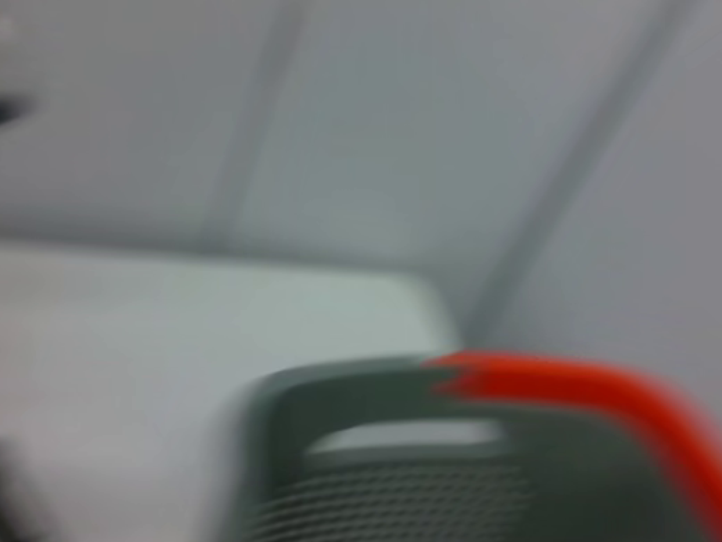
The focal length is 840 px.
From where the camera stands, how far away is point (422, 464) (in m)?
0.45

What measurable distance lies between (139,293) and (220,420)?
135 millimetres

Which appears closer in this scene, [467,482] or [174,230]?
[467,482]

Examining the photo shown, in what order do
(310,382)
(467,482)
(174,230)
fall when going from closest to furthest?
(310,382)
(467,482)
(174,230)

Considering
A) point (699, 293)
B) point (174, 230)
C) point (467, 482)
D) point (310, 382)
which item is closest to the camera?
point (310, 382)

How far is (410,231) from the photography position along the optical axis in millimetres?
788

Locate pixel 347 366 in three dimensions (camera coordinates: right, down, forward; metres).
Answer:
(-0.006, 0.044, 0.386)

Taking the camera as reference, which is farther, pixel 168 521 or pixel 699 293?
pixel 699 293

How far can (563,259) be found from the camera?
2.479 feet

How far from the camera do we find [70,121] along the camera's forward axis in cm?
62.4

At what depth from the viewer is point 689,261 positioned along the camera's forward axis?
2.045 feet

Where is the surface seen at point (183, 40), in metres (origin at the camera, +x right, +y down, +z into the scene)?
(-0.128, -0.166, 0.607)

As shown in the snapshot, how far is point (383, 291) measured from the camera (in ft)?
2.55

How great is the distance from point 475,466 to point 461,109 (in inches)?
13.64

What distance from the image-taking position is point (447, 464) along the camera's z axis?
0.46 meters

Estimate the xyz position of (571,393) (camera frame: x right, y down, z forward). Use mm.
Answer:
(112, 65, 453)

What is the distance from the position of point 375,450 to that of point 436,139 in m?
0.36

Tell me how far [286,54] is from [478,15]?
0.499 ft

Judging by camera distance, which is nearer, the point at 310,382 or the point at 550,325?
the point at 310,382

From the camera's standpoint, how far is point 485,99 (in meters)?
0.71

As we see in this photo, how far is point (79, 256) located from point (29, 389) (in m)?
0.15

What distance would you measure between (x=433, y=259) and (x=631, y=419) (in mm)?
379

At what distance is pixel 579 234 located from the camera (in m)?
0.74
